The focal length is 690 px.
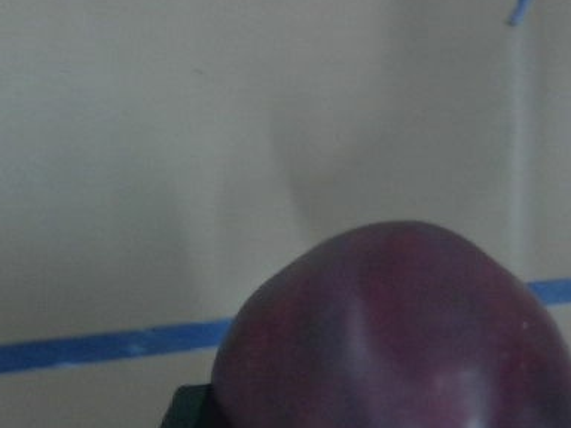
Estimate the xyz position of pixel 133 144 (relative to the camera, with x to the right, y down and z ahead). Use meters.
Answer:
(-0.046, -0.021, 0.213)

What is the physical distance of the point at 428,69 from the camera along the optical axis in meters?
0.218

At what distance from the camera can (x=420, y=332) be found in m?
0.128

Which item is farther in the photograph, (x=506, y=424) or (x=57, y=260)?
(x=57, y=260)

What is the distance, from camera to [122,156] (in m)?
0.214

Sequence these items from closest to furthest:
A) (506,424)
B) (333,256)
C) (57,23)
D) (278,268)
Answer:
(506,424) → (333,256) → (57,23) → (278,268)

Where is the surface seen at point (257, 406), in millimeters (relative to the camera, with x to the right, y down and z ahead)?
(-5, 36, 132)

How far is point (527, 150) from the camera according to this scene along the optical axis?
0.228m

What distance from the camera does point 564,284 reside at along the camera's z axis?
0.240 metres

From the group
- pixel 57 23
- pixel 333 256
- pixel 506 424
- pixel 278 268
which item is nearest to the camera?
pixel 506 424

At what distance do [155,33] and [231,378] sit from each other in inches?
4.42

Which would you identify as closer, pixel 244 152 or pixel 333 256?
pixel 333 256

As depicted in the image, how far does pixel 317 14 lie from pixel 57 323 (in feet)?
0.411

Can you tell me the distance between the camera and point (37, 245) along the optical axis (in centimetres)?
21.7

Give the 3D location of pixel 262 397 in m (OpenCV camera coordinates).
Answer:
(-0.004, 0.034, 0.133)

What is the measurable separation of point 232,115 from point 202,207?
0.030 meters

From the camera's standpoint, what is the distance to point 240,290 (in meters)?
0.227

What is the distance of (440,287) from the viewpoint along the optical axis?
0.441 ft

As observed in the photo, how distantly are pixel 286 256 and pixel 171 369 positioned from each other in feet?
0.169

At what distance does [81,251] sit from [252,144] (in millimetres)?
62

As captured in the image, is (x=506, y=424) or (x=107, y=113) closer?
(x=506, y=424)

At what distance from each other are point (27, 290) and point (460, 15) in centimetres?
16.0

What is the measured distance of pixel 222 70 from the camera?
8.32 inches
